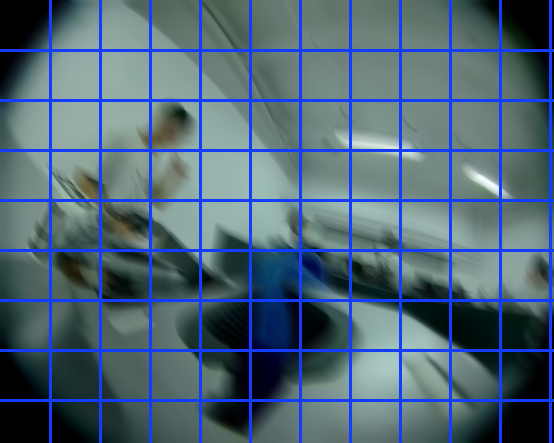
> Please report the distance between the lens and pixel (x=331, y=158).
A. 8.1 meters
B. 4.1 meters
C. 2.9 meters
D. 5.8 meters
C
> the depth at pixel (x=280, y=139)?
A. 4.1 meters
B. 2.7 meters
B
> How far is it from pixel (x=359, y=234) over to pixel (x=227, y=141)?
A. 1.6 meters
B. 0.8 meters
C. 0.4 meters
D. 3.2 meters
D
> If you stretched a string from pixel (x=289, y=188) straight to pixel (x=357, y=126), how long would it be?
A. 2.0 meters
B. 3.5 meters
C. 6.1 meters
A
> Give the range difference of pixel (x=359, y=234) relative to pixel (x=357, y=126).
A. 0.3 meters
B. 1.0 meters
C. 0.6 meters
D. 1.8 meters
B
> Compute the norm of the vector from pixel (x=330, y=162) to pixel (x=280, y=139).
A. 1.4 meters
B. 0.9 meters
A
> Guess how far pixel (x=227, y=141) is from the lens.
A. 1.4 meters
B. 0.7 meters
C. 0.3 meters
A
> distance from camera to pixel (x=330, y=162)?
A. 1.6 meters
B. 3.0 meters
B
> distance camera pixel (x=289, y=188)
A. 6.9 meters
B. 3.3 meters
B
